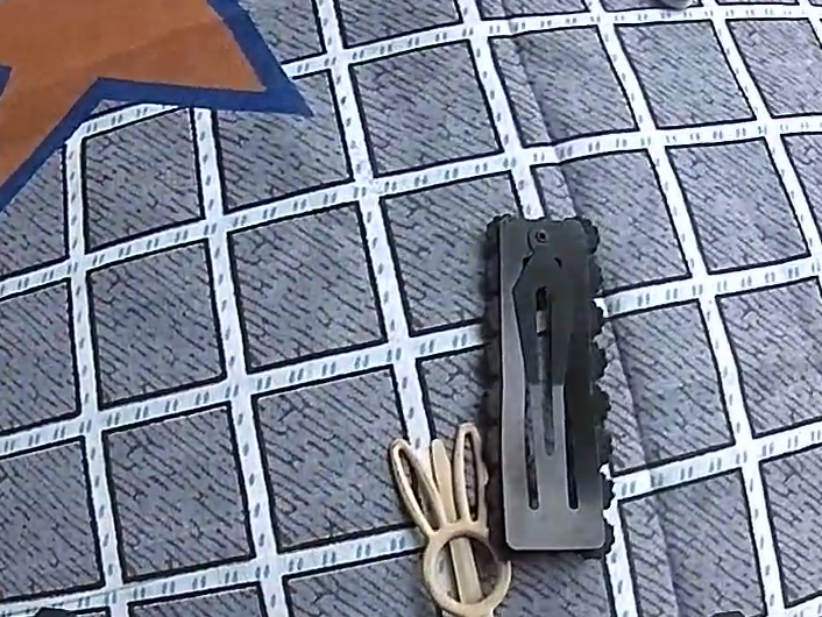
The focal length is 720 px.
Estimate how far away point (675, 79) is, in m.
0.183
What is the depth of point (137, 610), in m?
0.163
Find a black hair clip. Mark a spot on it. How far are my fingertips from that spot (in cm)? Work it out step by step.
Where the fingertips would meet: pixel (388, 595), depth: about 13.1 cm
Black hair clip: pixel (546, 409), depth: about 16.3 cm
Forward = object depth - fingertip depth = 16.3 - 13.1 = 3.2 cm
Right of the fingertips: about 3.6 cm
Down from the fingertips: about -3.5 cm
Total distance = sqrt(forward^2 + right^2 + down^2) = sqrt(3.2^2 + 3.6^2 + (-3.5)^2) = 6.0 cm
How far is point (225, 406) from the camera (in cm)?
17.1
